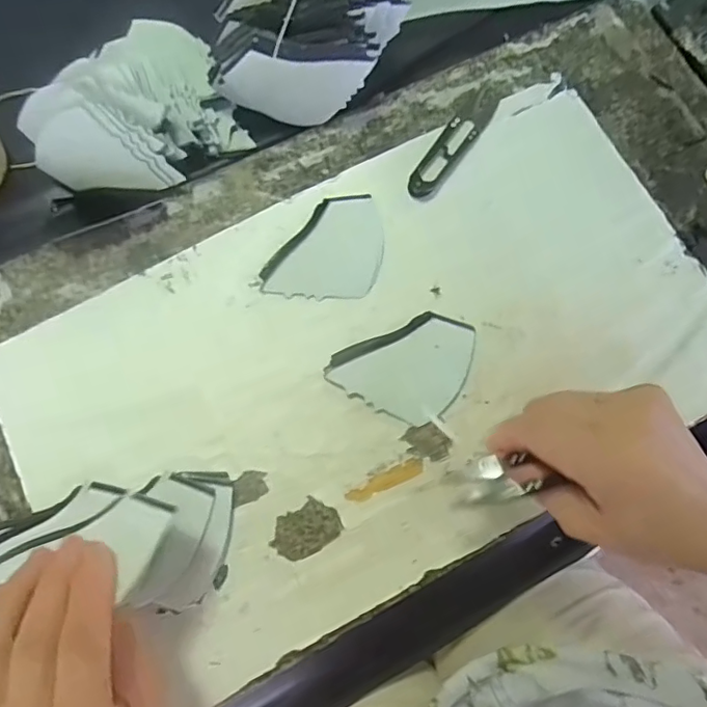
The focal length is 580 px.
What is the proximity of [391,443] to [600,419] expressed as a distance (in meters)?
0.136

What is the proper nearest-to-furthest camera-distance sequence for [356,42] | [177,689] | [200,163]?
[177,689]
[356,42]
[200,163]

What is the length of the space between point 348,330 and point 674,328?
22.0 cm

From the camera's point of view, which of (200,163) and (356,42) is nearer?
(356,42)

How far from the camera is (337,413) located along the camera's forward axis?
0.363m

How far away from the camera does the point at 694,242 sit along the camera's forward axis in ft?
1.337

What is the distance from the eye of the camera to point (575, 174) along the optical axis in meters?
0.406

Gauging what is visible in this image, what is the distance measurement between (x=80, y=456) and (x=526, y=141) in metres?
0.364

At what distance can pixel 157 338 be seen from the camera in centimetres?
37.1

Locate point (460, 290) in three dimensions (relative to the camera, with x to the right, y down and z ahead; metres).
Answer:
(0.071, -0.042, 0.387)

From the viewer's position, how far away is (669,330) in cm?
39.1

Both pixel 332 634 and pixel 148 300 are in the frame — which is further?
pixel 148 300

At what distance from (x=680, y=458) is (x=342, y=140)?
0.965 ft

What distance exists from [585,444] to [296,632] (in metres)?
0.196

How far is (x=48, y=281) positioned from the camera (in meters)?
0.378

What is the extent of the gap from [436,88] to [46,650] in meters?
0.414

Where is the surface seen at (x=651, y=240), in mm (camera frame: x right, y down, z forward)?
(207, -78, 403)

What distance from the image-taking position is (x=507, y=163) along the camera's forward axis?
0.409 metres

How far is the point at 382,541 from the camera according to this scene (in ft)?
1.143

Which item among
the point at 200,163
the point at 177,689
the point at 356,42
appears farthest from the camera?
the point at 200,163

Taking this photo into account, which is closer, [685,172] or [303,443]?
[303,443]

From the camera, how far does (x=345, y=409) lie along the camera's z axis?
1.195 feet

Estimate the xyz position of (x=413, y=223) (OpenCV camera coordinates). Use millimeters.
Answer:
(41, -89, 398)
